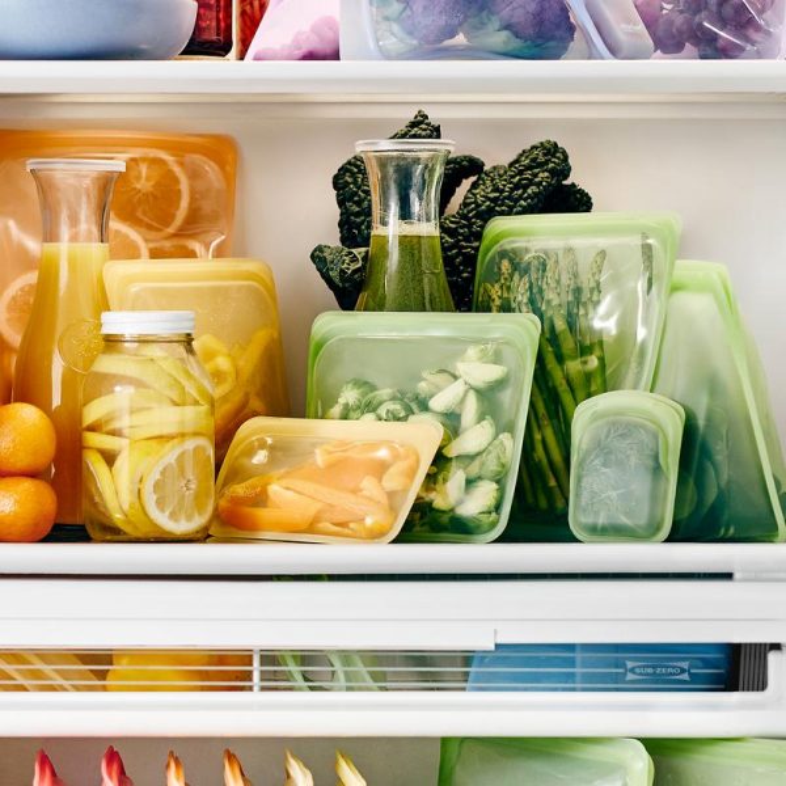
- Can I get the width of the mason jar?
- 0.1 m
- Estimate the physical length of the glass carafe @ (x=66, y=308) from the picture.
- 0.3 m
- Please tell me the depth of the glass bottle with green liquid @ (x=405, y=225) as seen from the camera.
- 1.6 m
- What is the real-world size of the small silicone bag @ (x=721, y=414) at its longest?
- 0.2 m
